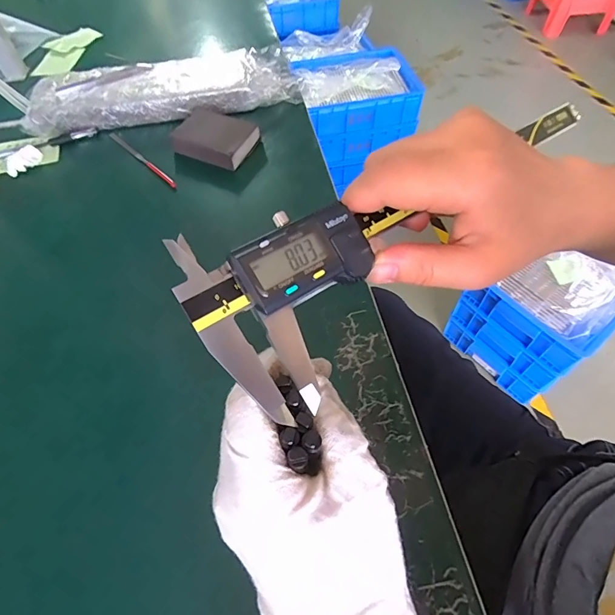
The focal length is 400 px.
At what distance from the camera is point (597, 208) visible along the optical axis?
0.20m

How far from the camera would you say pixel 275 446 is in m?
0.16

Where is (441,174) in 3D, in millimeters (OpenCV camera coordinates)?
(54, -54, 161)

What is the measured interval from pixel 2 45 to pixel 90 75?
175 mm

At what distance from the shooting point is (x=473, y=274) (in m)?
0.18

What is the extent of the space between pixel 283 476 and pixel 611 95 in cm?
280.0

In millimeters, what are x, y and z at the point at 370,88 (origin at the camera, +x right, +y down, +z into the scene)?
(193, -666, 1217)

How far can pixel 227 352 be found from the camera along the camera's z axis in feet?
0.50

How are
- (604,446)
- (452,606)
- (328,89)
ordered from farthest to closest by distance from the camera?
1. (328,89)
2. (604,446)
3. (452,606)

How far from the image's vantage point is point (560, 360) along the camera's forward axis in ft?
2.84

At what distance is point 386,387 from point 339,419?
0.19 meters

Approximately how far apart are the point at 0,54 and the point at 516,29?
7.816 feet

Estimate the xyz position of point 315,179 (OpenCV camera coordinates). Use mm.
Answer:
(10, -156, 488)

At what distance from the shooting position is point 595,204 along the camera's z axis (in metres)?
0.20

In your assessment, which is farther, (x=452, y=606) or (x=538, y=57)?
(x=538, y=57)

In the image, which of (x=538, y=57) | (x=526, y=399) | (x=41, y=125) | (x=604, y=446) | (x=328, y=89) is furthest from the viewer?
(x=538, y=57)

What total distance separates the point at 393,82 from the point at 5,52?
0.99 metres

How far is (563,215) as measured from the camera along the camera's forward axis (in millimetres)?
190

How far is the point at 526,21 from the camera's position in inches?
82.33

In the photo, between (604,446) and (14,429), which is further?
(14,429)

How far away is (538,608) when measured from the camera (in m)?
0.28

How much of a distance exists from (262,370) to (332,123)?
1166 mm

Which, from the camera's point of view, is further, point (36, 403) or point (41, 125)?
point (36, 403)
